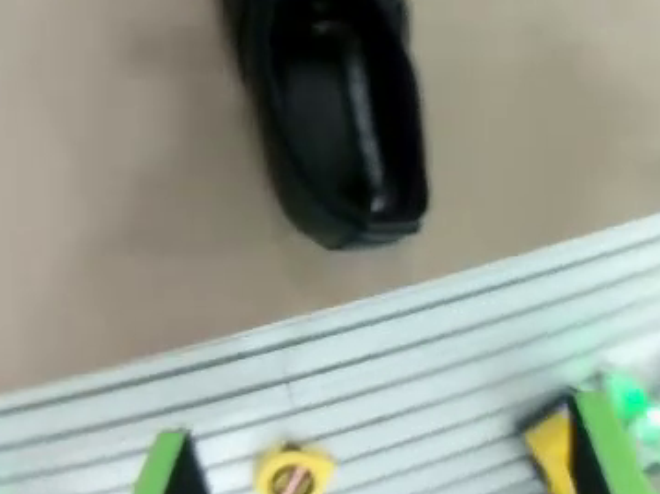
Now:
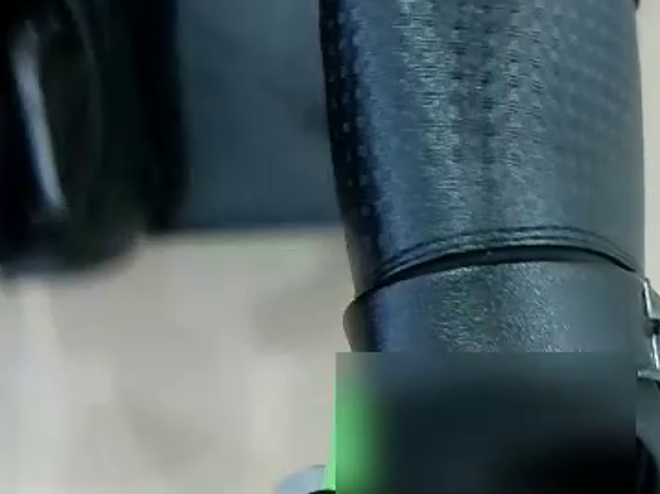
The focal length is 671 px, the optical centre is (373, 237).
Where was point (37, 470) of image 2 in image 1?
out of view
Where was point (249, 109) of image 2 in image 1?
out of view
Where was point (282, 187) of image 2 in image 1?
out of view
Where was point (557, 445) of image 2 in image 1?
on the gripper
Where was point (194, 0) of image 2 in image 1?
out of view
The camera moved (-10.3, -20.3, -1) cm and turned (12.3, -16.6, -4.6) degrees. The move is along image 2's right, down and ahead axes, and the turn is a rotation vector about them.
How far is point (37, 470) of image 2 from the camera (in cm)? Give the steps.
In image 1: out of view, so can't triangulate
Estimated depth ≈ 34.9 cm
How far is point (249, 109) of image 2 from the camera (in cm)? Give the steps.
In image 1: out of view, so can't triangulate
Estimated depth ≈ 27.4 cm
